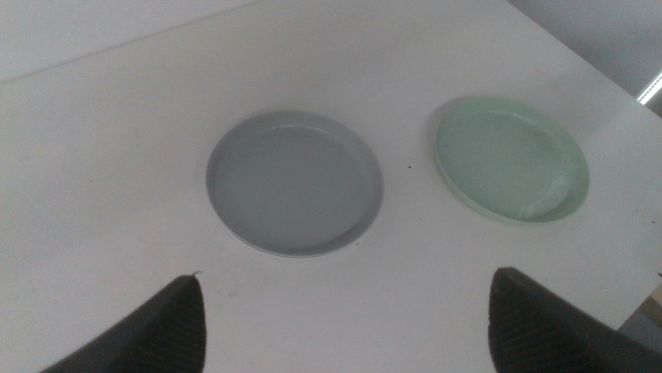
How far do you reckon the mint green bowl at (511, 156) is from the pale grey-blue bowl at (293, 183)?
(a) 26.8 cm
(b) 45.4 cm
(a)
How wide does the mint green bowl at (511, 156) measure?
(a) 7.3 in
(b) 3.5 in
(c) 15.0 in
(a)
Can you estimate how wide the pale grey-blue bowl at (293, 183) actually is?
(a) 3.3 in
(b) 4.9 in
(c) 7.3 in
(c)
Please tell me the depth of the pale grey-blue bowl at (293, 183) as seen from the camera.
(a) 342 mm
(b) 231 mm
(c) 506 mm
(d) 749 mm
(c)
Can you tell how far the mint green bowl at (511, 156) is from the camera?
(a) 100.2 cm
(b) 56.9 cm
(b)
